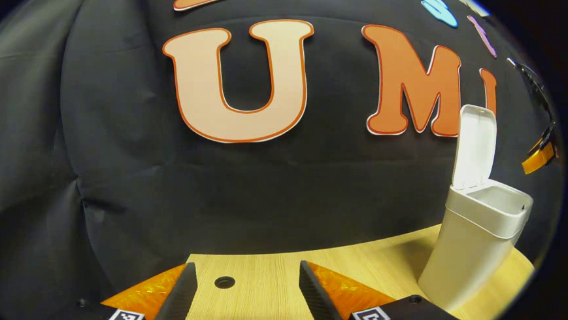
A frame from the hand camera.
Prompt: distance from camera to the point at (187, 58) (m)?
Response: Close to 0.413 m.

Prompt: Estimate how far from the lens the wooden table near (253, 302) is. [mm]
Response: Estimated at 411 mm.

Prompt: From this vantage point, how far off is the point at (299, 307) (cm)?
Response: That's 39.0 cm.

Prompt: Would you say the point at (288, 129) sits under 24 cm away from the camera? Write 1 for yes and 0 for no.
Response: 0

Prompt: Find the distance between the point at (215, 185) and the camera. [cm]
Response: That's 50.6 cm.

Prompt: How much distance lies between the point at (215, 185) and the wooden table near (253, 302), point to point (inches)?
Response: That's roughly 14.3 in.

